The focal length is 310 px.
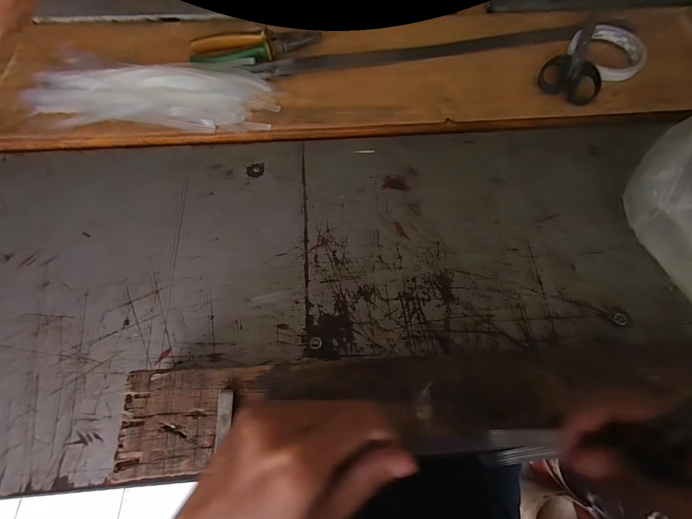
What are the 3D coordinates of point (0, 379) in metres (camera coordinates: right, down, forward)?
(-0.306, 0.106, 0.276)

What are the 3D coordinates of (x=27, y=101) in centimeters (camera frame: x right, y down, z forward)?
(-38.1, -18.9, 37.3)

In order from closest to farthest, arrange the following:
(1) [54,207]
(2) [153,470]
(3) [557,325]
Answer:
(2) [153,470], (3) [557,325], (1) [54,207]

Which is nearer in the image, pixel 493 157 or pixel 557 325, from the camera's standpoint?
pixel 557 325

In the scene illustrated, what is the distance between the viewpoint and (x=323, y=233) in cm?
34.0

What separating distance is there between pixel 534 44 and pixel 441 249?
1.115 ft

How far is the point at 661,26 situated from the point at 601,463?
0.728 meters

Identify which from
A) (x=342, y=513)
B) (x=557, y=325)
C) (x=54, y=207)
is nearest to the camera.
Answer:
(x=342, y=513)

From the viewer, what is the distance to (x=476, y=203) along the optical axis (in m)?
0.353

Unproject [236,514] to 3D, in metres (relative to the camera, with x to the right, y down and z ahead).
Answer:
(-0.045, 0.104, 0.127)

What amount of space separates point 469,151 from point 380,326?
0.770 ft

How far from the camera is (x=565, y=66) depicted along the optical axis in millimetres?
413

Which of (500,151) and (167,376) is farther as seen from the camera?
(500,151)

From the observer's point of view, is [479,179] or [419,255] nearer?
[419,255]

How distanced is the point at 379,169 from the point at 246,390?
27.3cm

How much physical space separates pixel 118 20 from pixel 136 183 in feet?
0.962

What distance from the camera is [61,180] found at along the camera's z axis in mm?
350

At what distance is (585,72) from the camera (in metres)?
0.407

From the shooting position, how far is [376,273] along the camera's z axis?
12.71 inches

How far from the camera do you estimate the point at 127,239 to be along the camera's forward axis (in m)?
0.330

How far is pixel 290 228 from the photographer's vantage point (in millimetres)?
342

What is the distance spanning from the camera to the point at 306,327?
30.0 centimetres

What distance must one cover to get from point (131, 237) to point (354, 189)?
248mm
